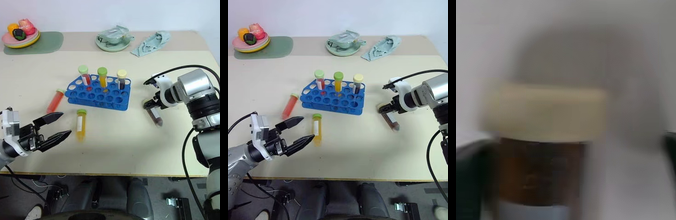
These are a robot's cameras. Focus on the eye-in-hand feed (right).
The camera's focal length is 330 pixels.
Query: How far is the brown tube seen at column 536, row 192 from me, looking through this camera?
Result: Its depth is about 85 mm.
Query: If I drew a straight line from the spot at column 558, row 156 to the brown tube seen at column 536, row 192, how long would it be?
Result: Just about 11 mm.
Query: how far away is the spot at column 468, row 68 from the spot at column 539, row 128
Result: 36 mm
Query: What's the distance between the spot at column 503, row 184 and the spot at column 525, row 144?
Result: Approximately 14 mm.
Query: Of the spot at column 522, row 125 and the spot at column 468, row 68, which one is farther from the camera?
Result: The spot at column 468, row 68, it's more distant.
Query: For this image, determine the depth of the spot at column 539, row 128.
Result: Its depth is about 82 mm.
